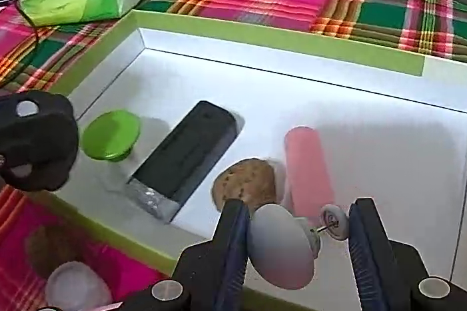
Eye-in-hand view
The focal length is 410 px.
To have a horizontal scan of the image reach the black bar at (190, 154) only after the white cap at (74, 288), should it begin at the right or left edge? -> left
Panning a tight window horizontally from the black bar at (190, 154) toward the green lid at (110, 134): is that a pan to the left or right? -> left
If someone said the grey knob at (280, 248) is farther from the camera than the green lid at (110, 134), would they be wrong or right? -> wrong
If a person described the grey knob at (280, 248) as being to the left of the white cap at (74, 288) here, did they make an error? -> yes
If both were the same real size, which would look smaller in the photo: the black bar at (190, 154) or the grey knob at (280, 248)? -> the black bar
